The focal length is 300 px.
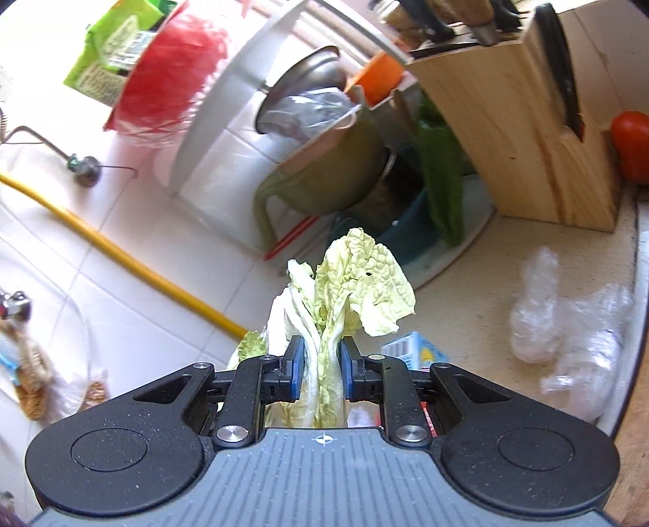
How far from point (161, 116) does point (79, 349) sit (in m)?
0.376

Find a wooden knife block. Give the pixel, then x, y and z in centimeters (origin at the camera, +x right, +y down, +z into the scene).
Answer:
(519,121), at (15.4, -11.9, 18.1)

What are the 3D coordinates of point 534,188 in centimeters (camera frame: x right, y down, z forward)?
(20.4, -8.1, 23.4)

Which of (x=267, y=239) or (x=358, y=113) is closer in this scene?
(x=358, y=113)

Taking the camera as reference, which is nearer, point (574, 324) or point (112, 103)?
point (574, 324)

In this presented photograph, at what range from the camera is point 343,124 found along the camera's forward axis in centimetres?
30.5

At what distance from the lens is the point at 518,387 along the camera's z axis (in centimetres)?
19.7

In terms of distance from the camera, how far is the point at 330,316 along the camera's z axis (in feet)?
0.437

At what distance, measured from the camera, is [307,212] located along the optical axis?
1.323 ft

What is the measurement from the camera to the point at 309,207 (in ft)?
1.288

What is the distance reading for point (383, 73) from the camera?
1.225 ft

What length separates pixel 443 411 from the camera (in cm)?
7.2

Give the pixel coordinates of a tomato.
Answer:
(630, 146)

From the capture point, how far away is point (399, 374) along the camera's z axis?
84mm

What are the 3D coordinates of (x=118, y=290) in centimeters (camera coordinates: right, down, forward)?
(-31.5, 2.6, 39.1)

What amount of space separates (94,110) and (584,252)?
687 mm

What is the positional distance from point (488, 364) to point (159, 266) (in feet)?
1.461

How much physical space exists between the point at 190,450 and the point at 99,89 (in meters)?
0.354

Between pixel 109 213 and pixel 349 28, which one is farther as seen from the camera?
pixel 349 28
